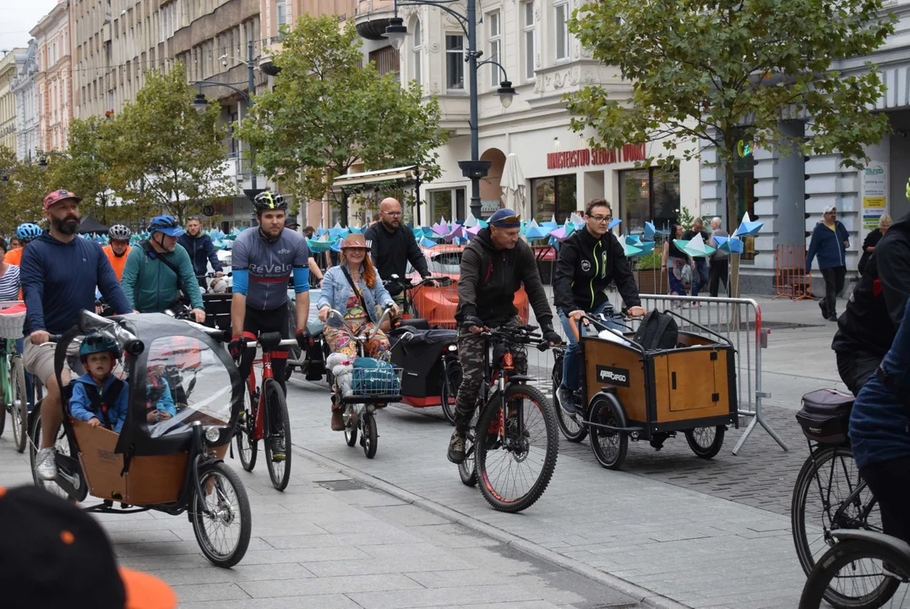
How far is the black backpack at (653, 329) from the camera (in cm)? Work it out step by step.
Endpoints: (636, 331), (678, 331)
Real size ≈ 29.6 cm
Size in pixels = 678 - 636 = 42 px
Focal length ≈ 1250 px
Depth = focal length × real size / size in pixels = 1250 × 29.6 / 42 = 881.0 cm
